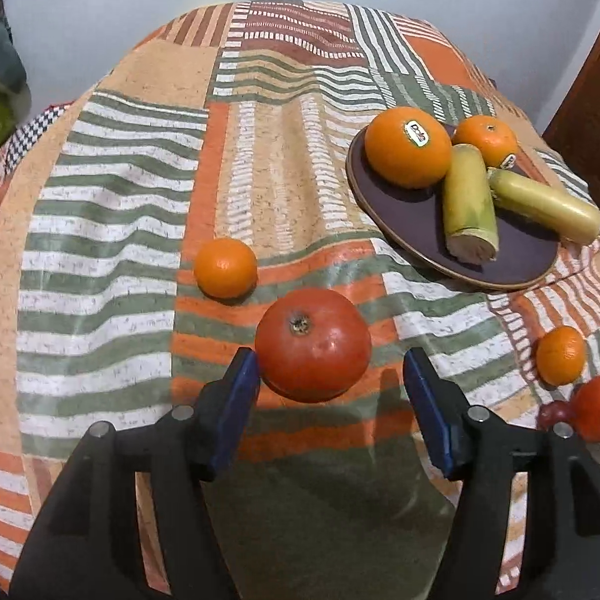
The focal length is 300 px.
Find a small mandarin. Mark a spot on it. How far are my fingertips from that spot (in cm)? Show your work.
Where the fingertips would meet: pixel (333, 355), depth: about 13.1 cm
Small mandarin: pixel (225, 268), depth: about 14.9 cm
Ahead = object depth - fingertip depth = 14.9 - 13.1 = 1.8 cm
Right of the fingertips: about -5.6 cm
Down from the fingertips: about -3.9 cm
Distance = sqrt(ahead^2 + right^2 + down^2) = sqrt(1.8^2 + (-5.6)^2 + (-3.9)^2) = 7.1 cm
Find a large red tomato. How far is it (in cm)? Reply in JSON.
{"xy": [313, 344], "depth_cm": 11.0}
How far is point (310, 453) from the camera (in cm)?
11.5
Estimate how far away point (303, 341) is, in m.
0.111
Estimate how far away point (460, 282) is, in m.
0.188
